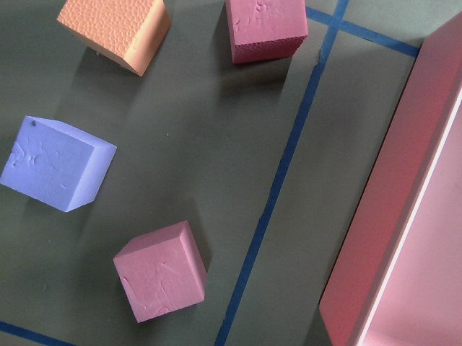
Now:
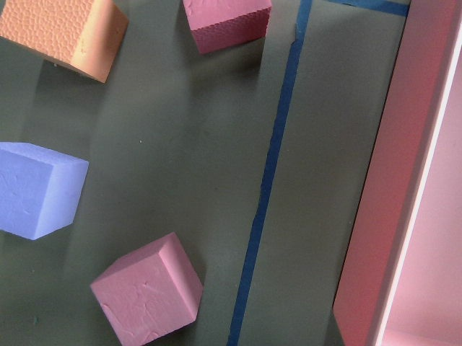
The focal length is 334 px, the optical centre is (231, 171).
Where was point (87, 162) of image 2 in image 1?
[116, 147]
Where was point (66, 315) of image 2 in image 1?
[76, 285]
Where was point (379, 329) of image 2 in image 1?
[366, 321]
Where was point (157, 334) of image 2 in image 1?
[167, 309]
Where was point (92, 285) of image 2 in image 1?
[114, 259]
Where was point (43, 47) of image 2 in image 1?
[100, 39]
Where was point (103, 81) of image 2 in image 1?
[141, 75]
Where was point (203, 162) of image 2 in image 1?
[222, 161]
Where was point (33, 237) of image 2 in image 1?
[66, 209]
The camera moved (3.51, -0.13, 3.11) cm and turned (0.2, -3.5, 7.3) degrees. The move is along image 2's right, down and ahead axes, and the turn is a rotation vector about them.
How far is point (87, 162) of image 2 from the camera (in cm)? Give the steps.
Same point in image 1: (116, 147)
Lens distortion: small
With the camera's turn undone = (116, 147) rotated by (-0.2, 3.5, -7.3) degrees = (136, 162)
Parallax in x = 136 - 87 = 49 px
Pixels from centre = 136 - 231 = -95 px
Depth = (focal length × move right - pixels from centre × move ahead) / parallax = (334 × 3.51 - (-95) × 3.11) / 49 = (1172.34 - (-295.45)) / 49 = 1467.79 / 49 = 30.0 cm
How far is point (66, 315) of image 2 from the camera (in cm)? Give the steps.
Same point in image 1: (76, 285)
Lens distortion: small
With the camera's turn undone = (76, 285) rotated by (-0.2, 3.5, -7.3) degrees = (115, 301)
Parallax in x = 115 - 66 = 49 px
Pixels from centre = 115 - 231 = -116 px
Depth = (focal length × move right - pixels from centre × move ahead) / parallax = (334 × 3.51 - (-116) × 3.11) / 49 = (1172.34 - (-360.76)) / 49 = 1533.1 / 49 = 31.3 cm
